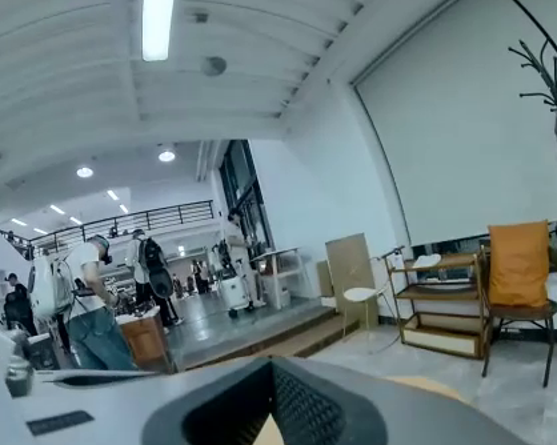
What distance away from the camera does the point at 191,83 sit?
1859 millimetres

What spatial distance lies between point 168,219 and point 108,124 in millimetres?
2907

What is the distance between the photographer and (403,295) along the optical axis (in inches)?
54.22

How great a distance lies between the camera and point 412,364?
1.06 m

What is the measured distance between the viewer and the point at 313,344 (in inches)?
64.50

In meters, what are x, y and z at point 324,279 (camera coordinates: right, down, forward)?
(0.615, 0.740, 2.560)

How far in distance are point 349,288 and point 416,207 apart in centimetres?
111.7

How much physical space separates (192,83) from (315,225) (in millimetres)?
2225

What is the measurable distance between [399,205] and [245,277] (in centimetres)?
218.7

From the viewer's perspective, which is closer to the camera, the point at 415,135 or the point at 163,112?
the point at 415,135

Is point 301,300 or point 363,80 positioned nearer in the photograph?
point 363,80

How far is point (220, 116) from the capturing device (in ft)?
8.18

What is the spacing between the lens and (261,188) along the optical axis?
400.5 cm

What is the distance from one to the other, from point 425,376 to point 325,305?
1575 mm

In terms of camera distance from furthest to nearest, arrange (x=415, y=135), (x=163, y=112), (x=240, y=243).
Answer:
(x=240, y=243)
(x=163, y=112)
(x=415, y=135)

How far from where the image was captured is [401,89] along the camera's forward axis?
1597 millimetres

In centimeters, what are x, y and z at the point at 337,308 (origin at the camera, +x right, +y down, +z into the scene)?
(74.3, 104.3, 228.7)

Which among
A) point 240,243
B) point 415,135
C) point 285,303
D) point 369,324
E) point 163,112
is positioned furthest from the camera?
point 240,243

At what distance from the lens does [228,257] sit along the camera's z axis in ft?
9.73

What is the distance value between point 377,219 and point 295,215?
4.702ft

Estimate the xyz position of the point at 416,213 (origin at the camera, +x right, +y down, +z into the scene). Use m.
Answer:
(1.273, -0.114, 1.687)

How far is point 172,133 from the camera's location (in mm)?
2166

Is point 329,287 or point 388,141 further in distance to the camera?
point 329,287
